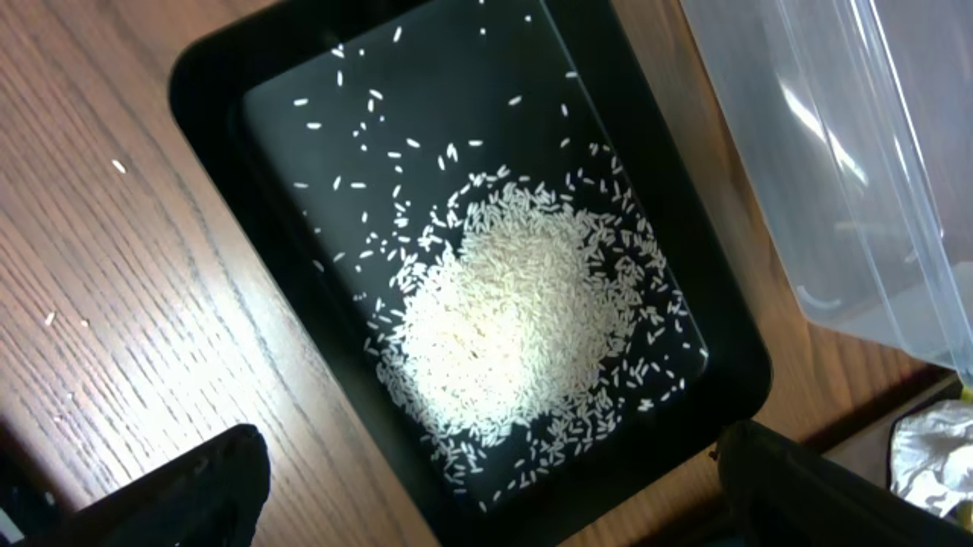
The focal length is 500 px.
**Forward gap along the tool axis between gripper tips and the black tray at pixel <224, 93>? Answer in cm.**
16.0 cm forward.

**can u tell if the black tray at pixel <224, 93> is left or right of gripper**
Hmm, left.

